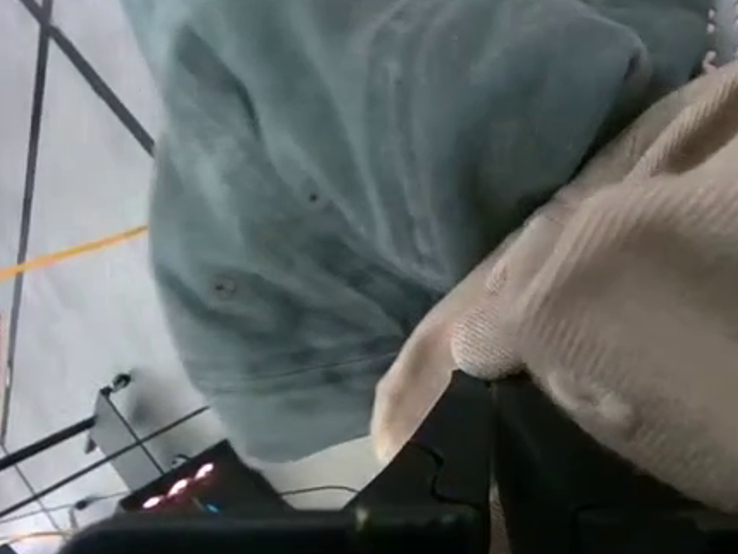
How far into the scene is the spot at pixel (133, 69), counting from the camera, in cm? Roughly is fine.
208 cm
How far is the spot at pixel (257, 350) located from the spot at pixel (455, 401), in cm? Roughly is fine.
11 cm
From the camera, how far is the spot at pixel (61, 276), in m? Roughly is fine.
2.90 m
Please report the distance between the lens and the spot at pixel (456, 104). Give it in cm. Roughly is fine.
12 cm
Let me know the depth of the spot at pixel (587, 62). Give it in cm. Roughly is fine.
11 cm
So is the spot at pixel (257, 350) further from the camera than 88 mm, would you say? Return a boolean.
true
